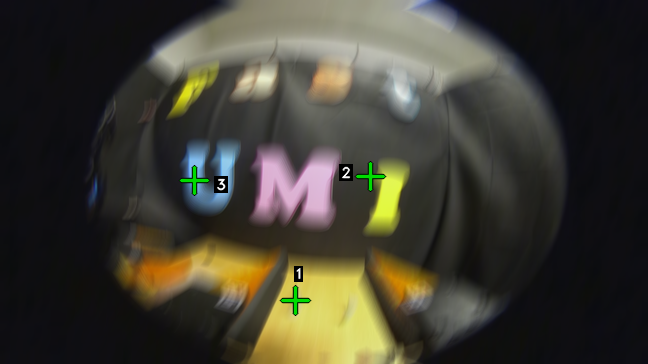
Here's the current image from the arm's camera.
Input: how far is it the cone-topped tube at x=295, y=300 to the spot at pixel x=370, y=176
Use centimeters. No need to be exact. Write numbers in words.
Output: sixty-two centimetres
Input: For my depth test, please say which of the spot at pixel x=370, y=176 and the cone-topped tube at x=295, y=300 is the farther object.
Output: the spot at pixel x=370, y=176
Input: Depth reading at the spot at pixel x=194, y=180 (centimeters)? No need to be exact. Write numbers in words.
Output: sixty-one centimetres
